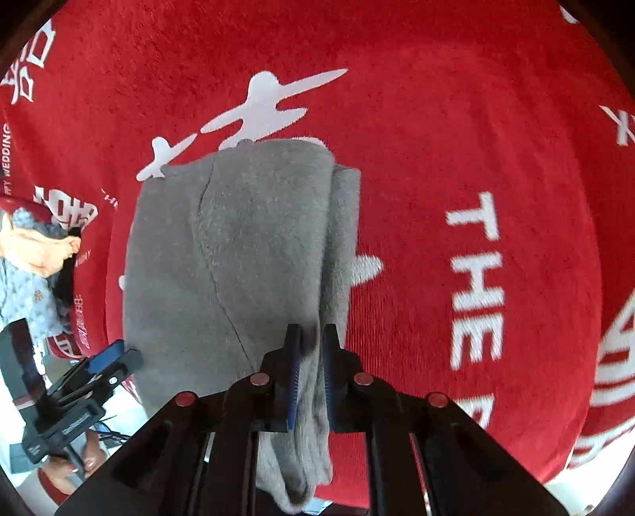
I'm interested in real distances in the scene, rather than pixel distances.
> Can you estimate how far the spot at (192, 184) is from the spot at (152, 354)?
approximately 143 mm
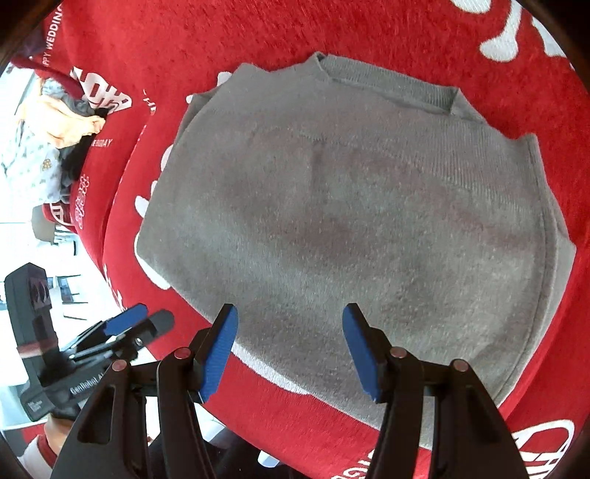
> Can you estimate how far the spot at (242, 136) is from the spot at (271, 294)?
approximately 142 mm
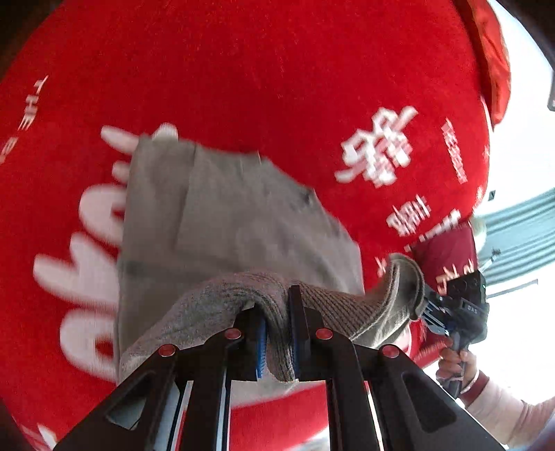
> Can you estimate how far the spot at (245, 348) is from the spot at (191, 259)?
approximately 162 mm
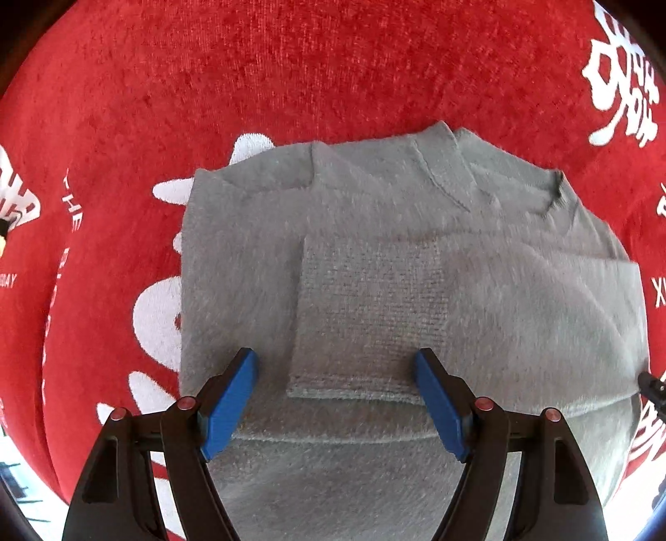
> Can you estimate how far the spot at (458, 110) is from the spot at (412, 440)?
approximately 210 mm
